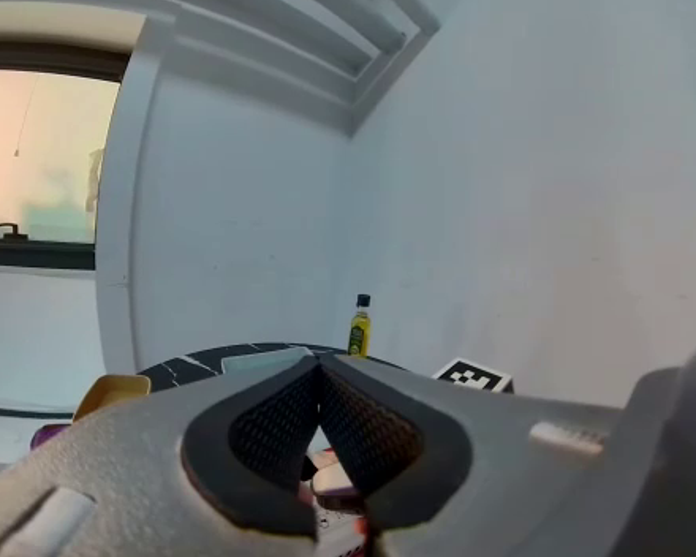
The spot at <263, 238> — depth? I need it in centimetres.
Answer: 93.7cm.
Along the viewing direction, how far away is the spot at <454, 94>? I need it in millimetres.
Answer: 722mm.
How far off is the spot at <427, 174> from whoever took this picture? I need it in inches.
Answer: 33.8in.
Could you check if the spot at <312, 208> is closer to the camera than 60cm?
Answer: No.
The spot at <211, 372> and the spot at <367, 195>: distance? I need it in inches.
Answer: 37.3in.
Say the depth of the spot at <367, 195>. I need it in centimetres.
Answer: 108.5cm.
